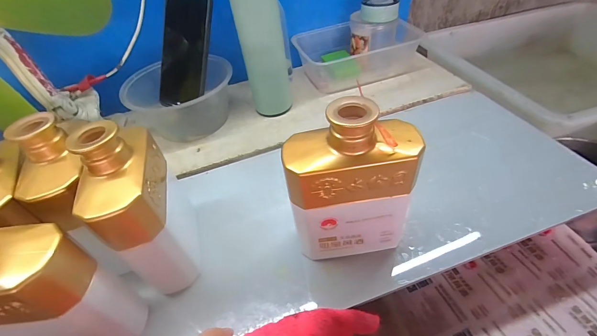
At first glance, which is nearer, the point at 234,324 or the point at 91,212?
the point at 91,212

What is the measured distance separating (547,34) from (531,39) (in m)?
0.033

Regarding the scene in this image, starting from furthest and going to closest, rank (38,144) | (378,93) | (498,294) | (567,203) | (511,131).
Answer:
(378,93)
(511,131)
(498,294)
(567,203)
(38,144)

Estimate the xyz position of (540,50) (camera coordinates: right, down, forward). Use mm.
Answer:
(632, -306, 772)

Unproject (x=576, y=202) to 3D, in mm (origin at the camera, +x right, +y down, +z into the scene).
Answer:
(311, 38, 331)

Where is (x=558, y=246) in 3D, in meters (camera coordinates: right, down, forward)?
(0.370, 0.112, 0.421)

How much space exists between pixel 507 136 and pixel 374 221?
0.945 feet

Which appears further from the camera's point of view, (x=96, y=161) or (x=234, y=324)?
(x=234, y=324)

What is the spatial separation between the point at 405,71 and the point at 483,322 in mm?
418

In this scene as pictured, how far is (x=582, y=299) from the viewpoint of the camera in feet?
1.217

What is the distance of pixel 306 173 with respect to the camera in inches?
8.85

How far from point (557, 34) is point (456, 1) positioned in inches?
12.43

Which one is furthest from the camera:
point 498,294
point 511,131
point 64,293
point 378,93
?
point 378,93

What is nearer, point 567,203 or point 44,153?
point 44,153

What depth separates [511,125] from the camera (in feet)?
1.432

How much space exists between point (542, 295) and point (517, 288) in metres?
0.028

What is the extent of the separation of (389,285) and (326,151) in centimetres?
16.2

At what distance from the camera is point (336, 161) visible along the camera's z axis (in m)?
0.224

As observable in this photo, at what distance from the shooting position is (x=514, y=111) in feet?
1.508

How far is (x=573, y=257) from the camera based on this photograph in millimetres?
408

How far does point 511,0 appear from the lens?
0.713 meters

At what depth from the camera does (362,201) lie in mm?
255

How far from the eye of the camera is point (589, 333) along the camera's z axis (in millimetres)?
345
